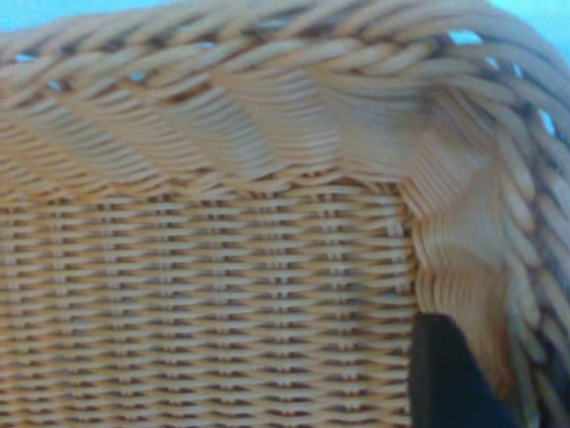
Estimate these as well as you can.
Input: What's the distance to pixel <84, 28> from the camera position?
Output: 13.3 centimeters.
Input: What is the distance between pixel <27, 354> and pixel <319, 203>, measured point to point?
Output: 14.5 centimeters.
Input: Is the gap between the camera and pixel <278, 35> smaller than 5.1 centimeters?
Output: Nope.
